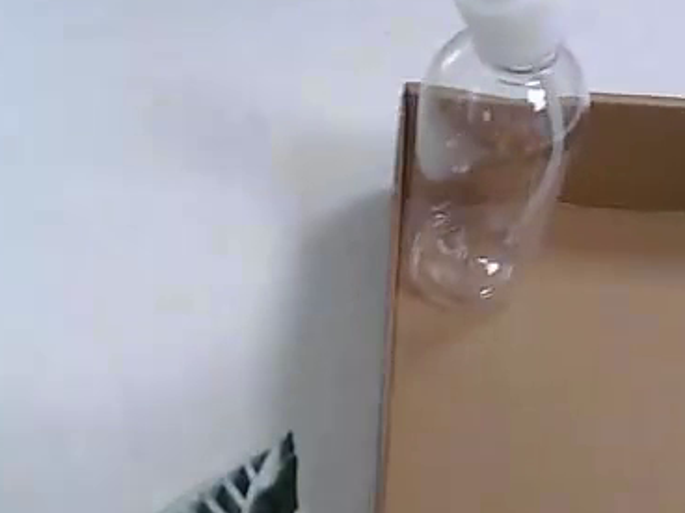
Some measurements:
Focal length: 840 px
1. Give me the range from the camera to the spot at pixel (371, 493). Round it.
24 centimetres
2. Is the spot at pixel (658, 445) less than 20 centimetres out from the lens?
no
3. The spot at pixel (371, 493) and the spot at pixel (172, 212): distance? Round it.
12 centimetres
4. Say the depth of the spot at pixel (179, 197). Round it.
29 centimetres
